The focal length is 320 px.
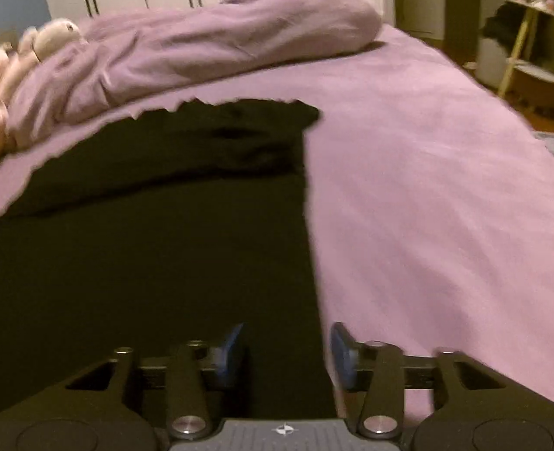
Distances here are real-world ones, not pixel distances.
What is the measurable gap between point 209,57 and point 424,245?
1.856 ft

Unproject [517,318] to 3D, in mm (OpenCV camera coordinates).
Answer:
(138, 50, 143)

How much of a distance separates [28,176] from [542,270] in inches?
27.84

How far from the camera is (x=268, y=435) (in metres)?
0.051

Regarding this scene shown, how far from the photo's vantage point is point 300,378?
0.140 m

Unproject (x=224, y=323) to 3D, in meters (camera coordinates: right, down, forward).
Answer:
(-0.029, 0.053, 0.171)

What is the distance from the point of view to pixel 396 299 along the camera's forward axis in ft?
0.549

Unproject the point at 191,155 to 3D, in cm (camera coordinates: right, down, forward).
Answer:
(-9.0, -7.5, 33.1)

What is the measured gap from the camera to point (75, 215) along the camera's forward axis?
29.0 cm

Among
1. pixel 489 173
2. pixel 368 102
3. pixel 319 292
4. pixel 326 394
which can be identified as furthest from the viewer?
pixel 368 102

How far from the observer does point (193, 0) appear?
1.739m

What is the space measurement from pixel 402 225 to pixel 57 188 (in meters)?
0.375

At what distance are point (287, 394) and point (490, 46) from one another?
2.347 meters

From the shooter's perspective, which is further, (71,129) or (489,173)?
(71,129)

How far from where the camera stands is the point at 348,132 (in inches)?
13.23

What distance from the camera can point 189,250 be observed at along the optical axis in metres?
0.220

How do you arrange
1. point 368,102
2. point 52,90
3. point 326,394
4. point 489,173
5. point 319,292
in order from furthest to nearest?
point 52,90 → point 368,102 → point 489,173 → point 319,292 → point 326,394

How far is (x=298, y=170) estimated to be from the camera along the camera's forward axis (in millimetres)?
275

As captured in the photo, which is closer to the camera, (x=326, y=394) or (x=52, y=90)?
(x=326, y=394)

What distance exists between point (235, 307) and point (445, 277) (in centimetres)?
12.3

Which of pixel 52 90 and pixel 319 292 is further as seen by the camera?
pixel 52 90

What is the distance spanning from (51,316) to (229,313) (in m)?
0.151

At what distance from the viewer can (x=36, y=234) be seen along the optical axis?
279mm
